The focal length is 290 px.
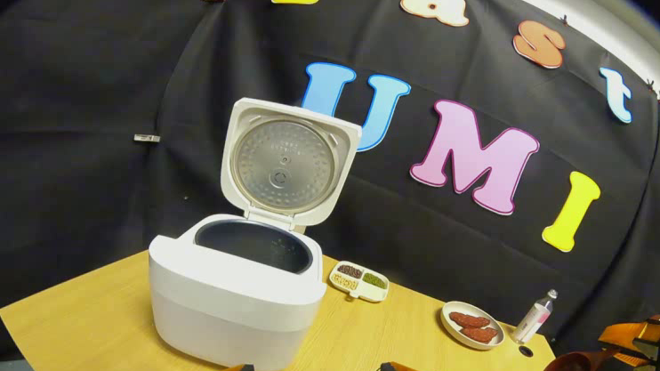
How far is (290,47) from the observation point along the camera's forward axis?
2.834 ft

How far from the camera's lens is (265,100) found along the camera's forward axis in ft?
2.941

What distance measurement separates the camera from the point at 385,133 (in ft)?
2.700

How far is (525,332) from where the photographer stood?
551 mm

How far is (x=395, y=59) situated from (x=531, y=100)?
1.469 feet

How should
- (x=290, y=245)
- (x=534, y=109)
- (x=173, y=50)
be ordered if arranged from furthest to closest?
(x=173, y=50)
(x=534, y=109)
(x=290, y=245)

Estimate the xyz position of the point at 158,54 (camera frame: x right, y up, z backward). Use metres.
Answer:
(-0.589, 0.580, -0.790)

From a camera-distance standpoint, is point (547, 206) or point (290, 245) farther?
point (547, 206)

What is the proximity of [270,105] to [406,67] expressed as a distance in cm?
51.9

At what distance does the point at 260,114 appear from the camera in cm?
49.3

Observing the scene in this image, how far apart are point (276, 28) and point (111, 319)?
106.4 centimetres

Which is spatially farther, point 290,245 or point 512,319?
point 512,319

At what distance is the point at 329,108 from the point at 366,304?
64.6 cm

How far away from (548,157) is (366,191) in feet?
2.021

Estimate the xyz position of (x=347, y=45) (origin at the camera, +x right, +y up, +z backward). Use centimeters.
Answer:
(6.1, 52.3, -82.2)

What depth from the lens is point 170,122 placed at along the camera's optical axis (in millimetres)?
922

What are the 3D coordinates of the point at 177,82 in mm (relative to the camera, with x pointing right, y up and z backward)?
(-552, 473, -899)

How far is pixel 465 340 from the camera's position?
52.0 cm

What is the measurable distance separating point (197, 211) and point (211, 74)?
0.591 metres

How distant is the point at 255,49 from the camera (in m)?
0.888

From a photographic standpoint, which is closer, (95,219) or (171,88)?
(95,219)

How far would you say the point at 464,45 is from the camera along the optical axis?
0.728 m

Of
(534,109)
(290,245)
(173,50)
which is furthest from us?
(173,50)
